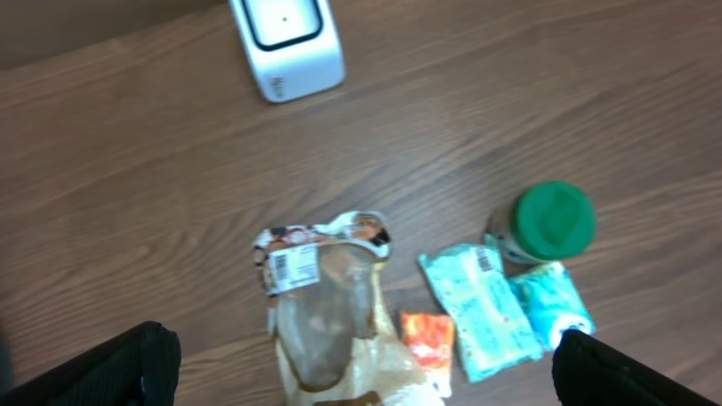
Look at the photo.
- Report the depth value at the surface at (15, 293). In inches, please.
- 16.1 inches.
- distance camera the surface at (401, 183)
In inches, please.
- 16.7 inches.
- depth of the surface at (714, 309)
In inches, please.
- 15.3 inches.
- Please tell me the depth of the surface at (272, 152) as seen from the camera. In inches, please.
- 17.2 inches.
